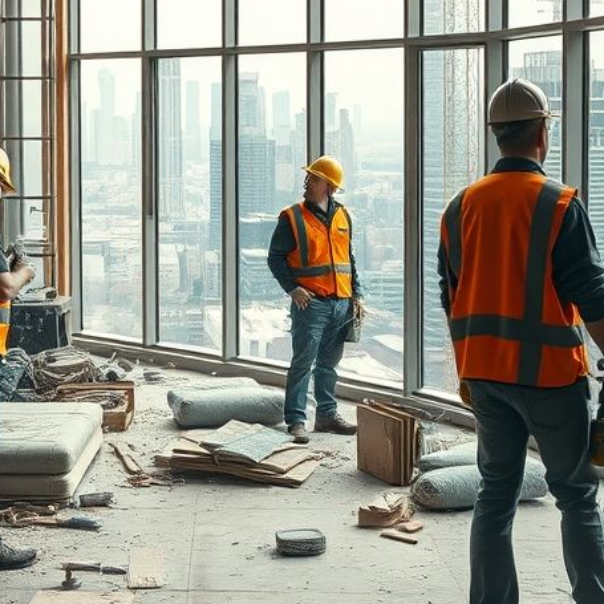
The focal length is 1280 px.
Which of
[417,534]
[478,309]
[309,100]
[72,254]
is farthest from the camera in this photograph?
[72,254]

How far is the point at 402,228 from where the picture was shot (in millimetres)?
9320

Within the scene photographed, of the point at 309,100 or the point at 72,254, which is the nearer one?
the point at 309,100

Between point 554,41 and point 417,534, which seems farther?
point 554,41

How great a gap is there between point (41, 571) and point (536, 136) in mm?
2974

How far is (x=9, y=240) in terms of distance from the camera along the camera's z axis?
1076 cm

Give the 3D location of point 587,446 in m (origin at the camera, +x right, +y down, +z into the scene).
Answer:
(0.99, 0.50, 4.65)

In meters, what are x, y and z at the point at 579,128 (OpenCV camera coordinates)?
(1.63, -1.03, 7.69)

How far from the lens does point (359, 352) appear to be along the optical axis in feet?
32.0

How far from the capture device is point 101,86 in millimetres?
11257

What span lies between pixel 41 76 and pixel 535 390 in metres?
7.14

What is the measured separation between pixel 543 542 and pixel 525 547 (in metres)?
0.14

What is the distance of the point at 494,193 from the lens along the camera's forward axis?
4.64 metres

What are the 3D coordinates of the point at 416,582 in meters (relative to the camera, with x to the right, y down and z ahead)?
(0.49, 1.23, 5.82)

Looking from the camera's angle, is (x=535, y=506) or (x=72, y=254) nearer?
(x=535, y=506)

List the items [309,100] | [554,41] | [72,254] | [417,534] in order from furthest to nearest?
[72,254], [309,100], [554,41], [417,534]

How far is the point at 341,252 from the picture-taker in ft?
28.8

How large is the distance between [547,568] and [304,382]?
307 cm

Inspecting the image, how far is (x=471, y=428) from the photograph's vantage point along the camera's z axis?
8672 mm

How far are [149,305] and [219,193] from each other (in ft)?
4.27

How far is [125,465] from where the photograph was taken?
7.74 meters

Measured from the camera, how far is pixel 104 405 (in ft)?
29.1

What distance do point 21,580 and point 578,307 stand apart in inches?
109
